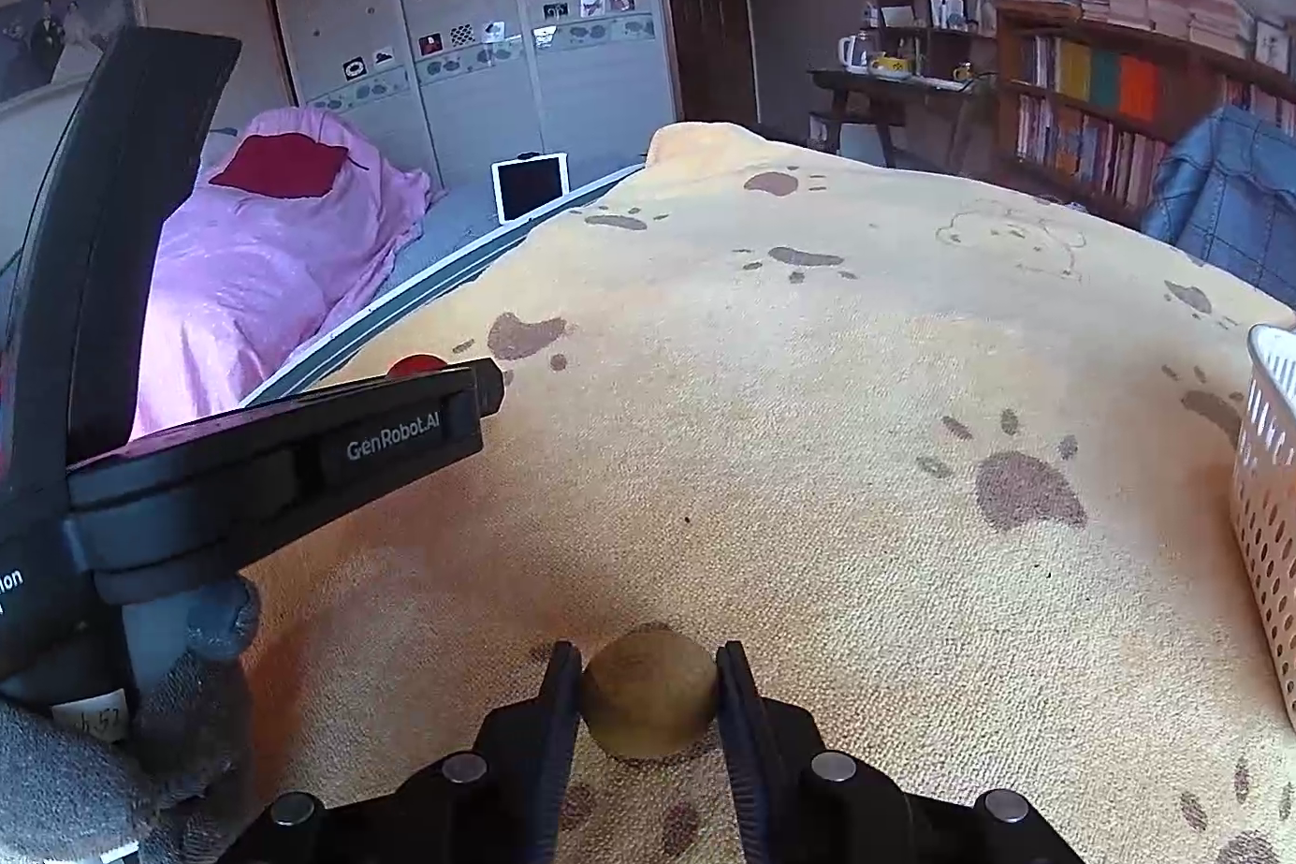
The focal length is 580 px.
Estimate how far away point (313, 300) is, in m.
1.13
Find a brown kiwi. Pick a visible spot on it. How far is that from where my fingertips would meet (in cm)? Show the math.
Where the fingertips would meet: at (647, 675), depth ≈ 12.9 cm
Brown kiwi: at (648, 695), depth ≈ 11.3 cm
Forward = object depth - fingertip depth = 11.3 - 12.9 = -1.6 cm
Right of the fingertips ≈ 0.0 cm
Down from the fingertips ≈ 0.0 cm
Straight-line distance = √(forward² + right² + down²) = √((-1.6)² + 0.0² + 0.0²) = 1.6 cm
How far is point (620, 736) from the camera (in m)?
0.12
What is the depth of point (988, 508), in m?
0.17
